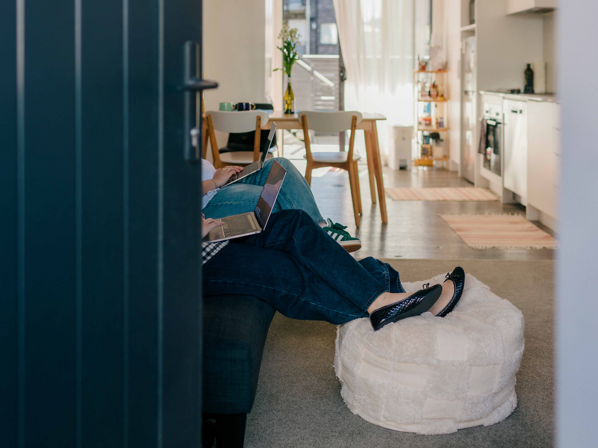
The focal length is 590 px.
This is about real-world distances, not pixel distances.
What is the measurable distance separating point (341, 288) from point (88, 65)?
1073 millimetres

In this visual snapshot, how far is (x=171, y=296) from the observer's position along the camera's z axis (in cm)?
88

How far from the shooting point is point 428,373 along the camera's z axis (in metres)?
1.56

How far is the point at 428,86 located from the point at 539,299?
522cm

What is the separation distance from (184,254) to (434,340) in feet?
2.96

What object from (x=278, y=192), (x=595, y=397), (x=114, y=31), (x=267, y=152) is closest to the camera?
(x=595, y=397)

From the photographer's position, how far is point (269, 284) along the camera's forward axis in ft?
5.60

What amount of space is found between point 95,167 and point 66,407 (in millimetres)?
372

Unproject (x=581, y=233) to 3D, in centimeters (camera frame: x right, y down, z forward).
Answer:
(31, 1, 66)

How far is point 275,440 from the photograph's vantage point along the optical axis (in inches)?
61.2

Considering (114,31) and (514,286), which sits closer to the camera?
(114,31)

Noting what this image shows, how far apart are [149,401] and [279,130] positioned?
5413 millimetres

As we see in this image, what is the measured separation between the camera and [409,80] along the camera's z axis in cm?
770

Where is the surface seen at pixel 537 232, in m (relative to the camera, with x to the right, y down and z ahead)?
(1.60, 0.06, 3.95)

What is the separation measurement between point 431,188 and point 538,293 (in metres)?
3.08

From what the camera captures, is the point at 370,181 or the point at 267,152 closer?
the point at 267,152

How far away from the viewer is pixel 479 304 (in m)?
1.79

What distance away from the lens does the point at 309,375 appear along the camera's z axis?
193cm

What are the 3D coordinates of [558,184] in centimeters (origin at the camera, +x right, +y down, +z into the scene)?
(32, -5, 73)

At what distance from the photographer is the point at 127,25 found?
83cm

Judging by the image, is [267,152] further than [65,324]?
Yes

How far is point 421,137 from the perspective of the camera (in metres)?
7.45

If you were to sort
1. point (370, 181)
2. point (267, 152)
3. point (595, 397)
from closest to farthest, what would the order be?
1. point (595, 397)
2. point (267, 152)
3. point (370, 181)
